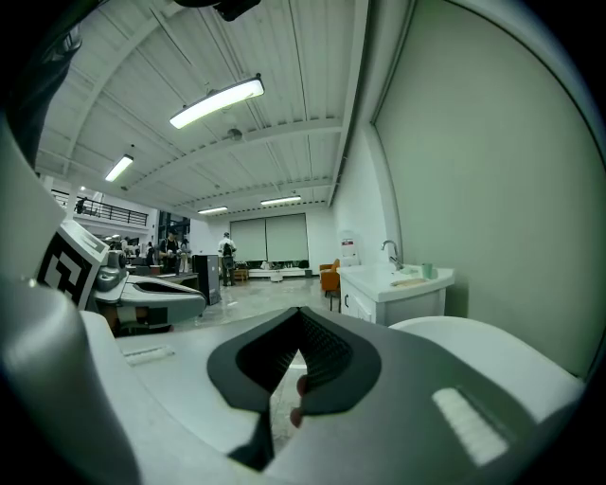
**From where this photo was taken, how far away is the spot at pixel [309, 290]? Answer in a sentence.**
The spot at pixel [309, 290] has a depth from the camera of 330.0 centimetres.

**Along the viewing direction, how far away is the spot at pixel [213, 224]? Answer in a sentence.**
The estimated depth of the spot at pixel [213, 224] from the camera is 411.3 centimetres.

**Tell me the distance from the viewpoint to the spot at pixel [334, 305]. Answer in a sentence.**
The spot at pixel [334, 305] has a depth from the camera of 226.0 centimetres.

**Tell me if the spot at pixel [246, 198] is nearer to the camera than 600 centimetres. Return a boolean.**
True

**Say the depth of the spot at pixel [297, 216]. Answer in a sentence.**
The camera is separated from the spot at pixel [297, 216] by 433.1 centimetres.

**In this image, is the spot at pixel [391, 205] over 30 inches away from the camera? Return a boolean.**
True

